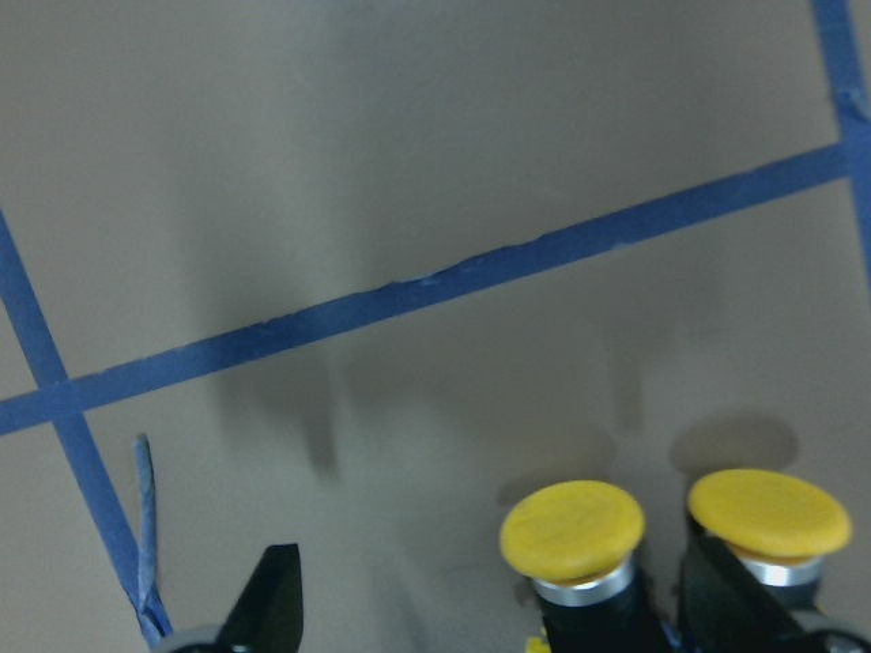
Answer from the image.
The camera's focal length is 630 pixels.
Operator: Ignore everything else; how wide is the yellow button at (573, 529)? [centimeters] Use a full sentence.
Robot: The yellow button at (573, 529) measures 3.9 cm across.
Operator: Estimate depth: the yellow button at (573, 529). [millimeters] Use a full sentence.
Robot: The yellow button at (573, 529) appears at a camera distance of 168 mm.
